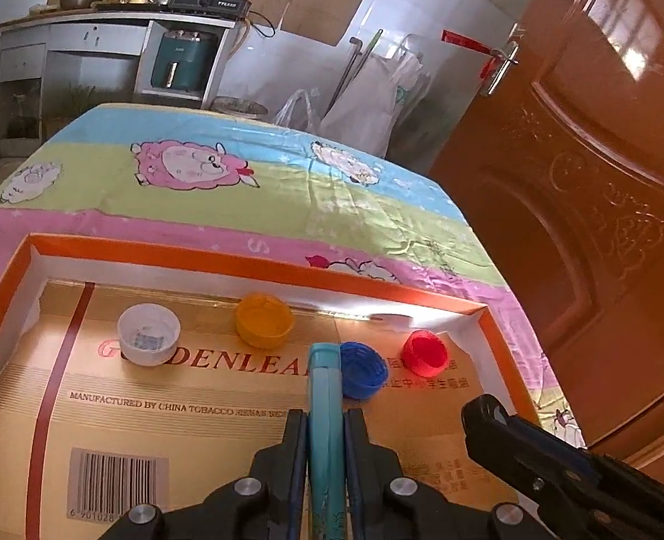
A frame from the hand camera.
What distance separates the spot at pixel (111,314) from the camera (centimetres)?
Around 15.0 cm.
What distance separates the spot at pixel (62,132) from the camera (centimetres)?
Around 27.7 cm.
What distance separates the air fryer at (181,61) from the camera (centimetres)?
Around 120.9 cm.
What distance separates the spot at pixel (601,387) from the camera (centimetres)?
Around 41.2 cm.
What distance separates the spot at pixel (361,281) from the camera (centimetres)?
Around 20.1 cm.
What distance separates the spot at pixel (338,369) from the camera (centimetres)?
Around 12.6 cm.
